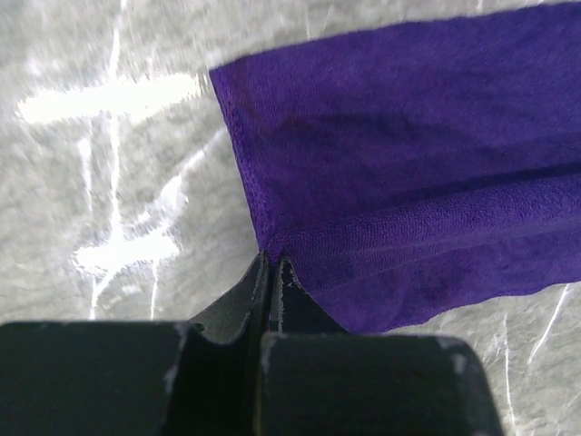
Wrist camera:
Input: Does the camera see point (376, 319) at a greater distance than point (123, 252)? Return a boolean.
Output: true
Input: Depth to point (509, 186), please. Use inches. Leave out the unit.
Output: 8
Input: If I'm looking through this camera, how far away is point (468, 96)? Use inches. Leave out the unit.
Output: 7
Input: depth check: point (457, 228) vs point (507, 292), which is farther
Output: point (507, 292)
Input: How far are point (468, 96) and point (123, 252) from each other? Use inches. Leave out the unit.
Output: 8
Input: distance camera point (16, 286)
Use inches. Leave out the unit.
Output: 7
